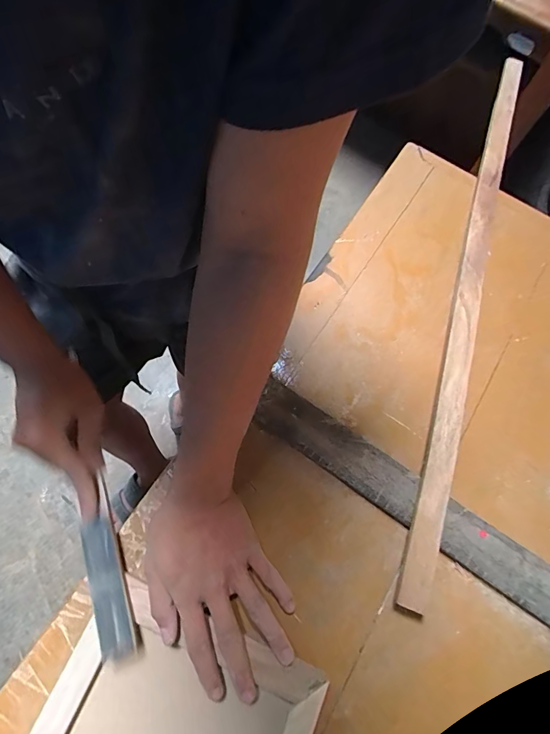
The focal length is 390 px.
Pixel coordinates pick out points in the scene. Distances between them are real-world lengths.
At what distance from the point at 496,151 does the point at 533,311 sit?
0.827ft

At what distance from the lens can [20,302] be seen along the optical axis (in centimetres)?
36.8

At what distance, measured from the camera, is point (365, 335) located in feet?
1.554

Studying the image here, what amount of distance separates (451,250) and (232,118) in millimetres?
438

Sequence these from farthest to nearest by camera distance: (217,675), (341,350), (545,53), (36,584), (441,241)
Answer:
(36,584) → (545,53) → (441,241) → (341,350) → (217,675)

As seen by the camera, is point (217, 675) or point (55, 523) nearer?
point (217, 675)

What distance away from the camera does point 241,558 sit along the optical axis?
14.13 inches

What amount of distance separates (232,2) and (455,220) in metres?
0.500

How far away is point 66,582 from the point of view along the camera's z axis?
102.6 cm

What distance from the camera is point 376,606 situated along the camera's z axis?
0.376 m

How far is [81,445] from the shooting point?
379mm

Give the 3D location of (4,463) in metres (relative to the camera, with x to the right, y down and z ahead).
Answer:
(-0.776, 0.277, 1.131)

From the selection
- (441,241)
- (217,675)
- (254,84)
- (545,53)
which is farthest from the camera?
(545,53)

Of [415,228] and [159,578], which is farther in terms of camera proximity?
[415,228]

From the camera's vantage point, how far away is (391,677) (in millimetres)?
357

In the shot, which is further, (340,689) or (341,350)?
(341,350)

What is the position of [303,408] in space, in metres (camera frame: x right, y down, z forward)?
(0.031, 0.044, 0.420)

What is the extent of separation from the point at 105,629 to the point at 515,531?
406 millimetres

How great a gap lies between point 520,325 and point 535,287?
6.3 centimetres

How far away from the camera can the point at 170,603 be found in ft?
1.123

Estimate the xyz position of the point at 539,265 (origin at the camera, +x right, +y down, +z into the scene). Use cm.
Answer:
(35.6, -13.7, 53.1)

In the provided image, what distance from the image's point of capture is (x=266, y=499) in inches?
15.81

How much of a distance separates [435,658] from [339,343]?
323 millimetres
